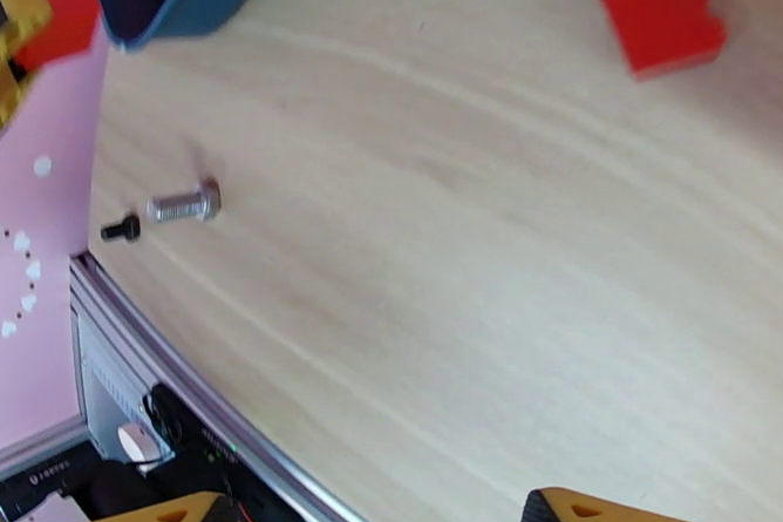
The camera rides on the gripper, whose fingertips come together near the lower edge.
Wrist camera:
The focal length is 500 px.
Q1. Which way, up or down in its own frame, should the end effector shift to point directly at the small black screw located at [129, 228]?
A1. down

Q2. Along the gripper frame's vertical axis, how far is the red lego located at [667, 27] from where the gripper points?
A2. up: 101 mm

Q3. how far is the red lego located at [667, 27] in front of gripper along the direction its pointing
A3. 97 mm

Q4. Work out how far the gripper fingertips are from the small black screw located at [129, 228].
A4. 377 mm

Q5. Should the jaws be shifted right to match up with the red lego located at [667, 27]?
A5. yep

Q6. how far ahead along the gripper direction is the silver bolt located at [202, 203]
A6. 244 mm

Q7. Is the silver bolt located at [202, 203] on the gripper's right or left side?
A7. left

